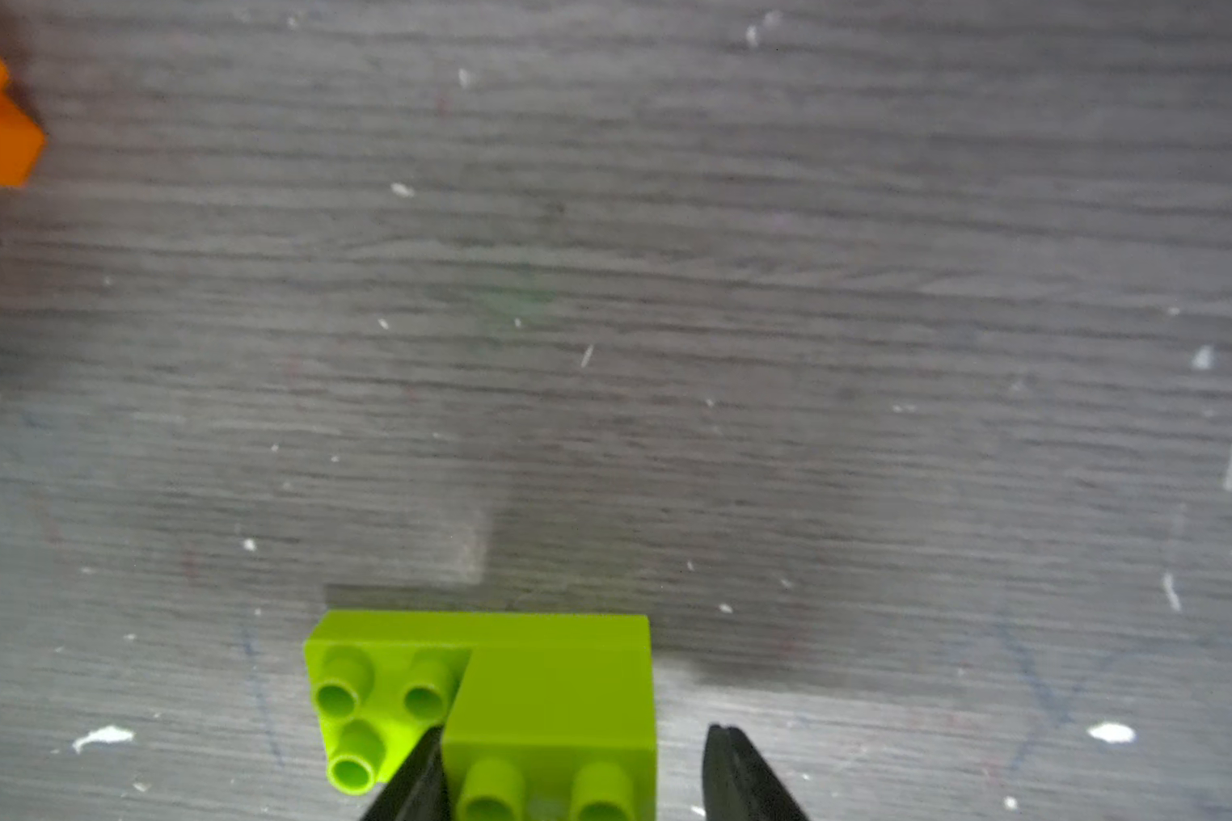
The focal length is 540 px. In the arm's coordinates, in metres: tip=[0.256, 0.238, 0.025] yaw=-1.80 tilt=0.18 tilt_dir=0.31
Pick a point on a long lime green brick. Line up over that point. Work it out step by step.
Long lime green brick: pixel (533, 686)
Where the gripper would land: (605, 751)
Gap right in the image ≈ -0.011 m
Gap up in the image ≈ 0.016 m
Image right, in the arm's axes = (cos(yaw), sin(yaw)) = (cos(-1.80), sin(-1.80)) = (-0.227, -0.974)
Image up, in the arm's axes = (-sin(yaw), cos(yaw)) = (0.974, -0.227)
Move = gap right × image right + gap up × image up = -0.011 × (-0.227, -0.974) + 0.016 × (0.974, -0.227) = (0.018, 0.007) m
New position = tip + move = (0.256, 0.238) + (0.018, 0.007) = (0.274, 0.245) m
Length of the move = √(0.018² + 0.007²) = 0.019 m
Already lined up (within 0.02 m)? 0.019 < 0.02, so yes
